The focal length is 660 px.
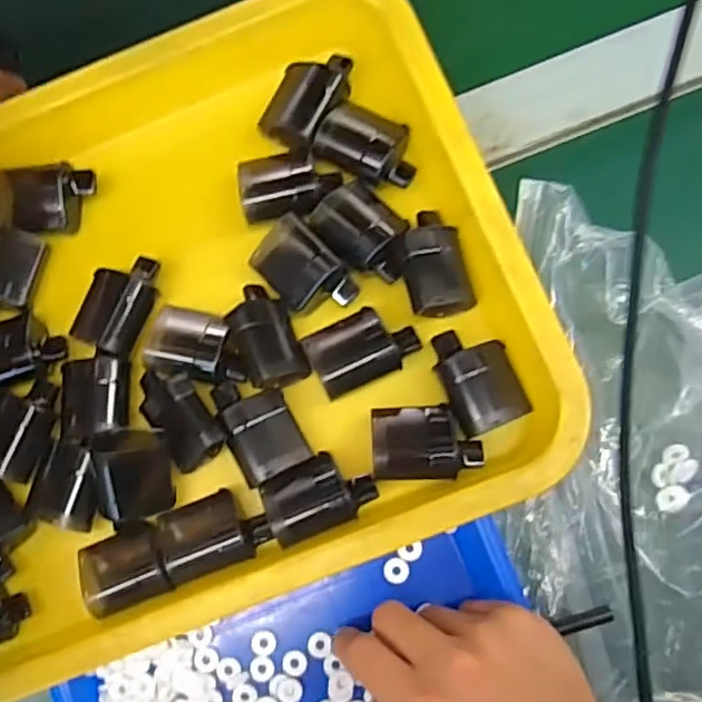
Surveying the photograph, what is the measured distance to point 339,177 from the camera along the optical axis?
373 millimetres

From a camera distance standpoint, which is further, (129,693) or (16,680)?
(129,693)

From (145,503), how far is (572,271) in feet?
0.84

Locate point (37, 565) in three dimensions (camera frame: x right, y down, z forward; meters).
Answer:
(-0.168, 0.115, 0.336)

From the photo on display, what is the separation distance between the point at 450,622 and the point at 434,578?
0.05 metres

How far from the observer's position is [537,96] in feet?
1.42

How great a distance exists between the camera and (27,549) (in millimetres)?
337

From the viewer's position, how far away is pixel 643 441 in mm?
364

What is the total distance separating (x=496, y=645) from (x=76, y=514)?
0.21m

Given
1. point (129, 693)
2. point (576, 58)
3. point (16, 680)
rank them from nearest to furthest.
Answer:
point (16, 680)
point (129, 693)
point (576, 58)

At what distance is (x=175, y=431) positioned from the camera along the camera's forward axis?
332 millimetres

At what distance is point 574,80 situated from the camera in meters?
0.43

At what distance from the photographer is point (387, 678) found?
289 millimetres

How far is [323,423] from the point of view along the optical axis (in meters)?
0.35

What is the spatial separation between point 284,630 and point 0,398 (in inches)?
7.90

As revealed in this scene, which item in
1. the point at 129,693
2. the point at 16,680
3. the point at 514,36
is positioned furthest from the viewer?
the point at 514,36

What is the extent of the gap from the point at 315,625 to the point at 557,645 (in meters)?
0.13

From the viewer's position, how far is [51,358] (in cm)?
35.1

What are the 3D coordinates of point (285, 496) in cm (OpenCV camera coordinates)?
(-3.3, 7.3, 32.0)

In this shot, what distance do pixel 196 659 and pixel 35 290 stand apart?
225mm

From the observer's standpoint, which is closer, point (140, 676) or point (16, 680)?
point (16, 680)

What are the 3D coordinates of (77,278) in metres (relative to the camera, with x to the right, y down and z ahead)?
(-0.157, -0.040, 0.381)
